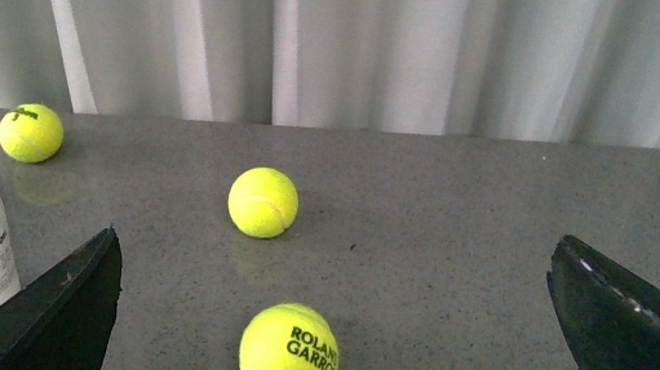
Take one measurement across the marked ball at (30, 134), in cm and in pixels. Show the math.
Physical size ≈ 6.6 cm
Edge pixels: (30, 105), (30, 161)
Apparent size = 161 − 105 = 56 px
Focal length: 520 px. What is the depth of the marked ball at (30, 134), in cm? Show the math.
Depth = focal length × physical size / apparent size = 520 × 6.6 / 56 = 61.3 cm
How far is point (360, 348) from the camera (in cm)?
40.0
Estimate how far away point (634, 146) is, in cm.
69.1
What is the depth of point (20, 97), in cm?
74.4
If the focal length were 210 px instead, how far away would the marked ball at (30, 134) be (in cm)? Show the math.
Depth = focal length × physical size / apparent size = 210 × 6.6 / 56 = 24.8 cm
